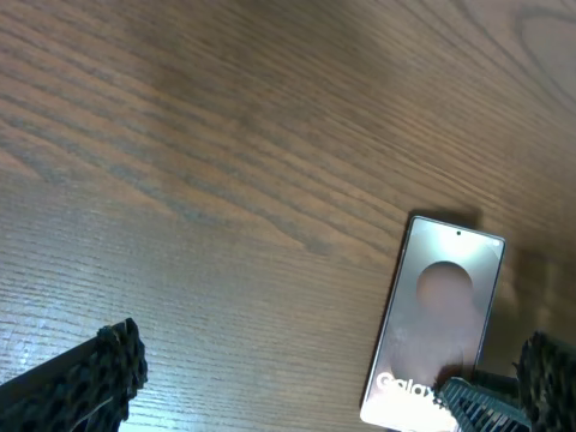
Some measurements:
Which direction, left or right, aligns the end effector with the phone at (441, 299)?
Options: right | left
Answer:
right
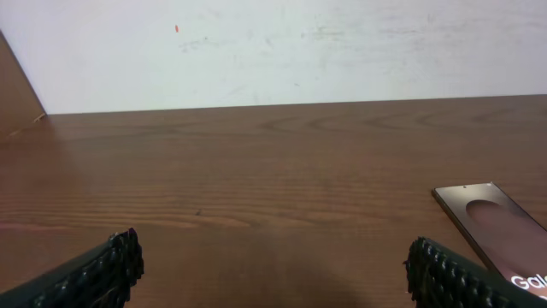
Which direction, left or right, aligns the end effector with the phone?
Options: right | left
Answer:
right
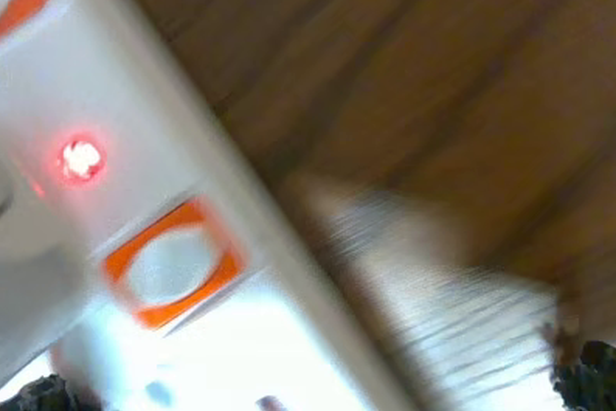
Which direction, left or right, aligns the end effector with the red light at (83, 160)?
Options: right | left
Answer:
left
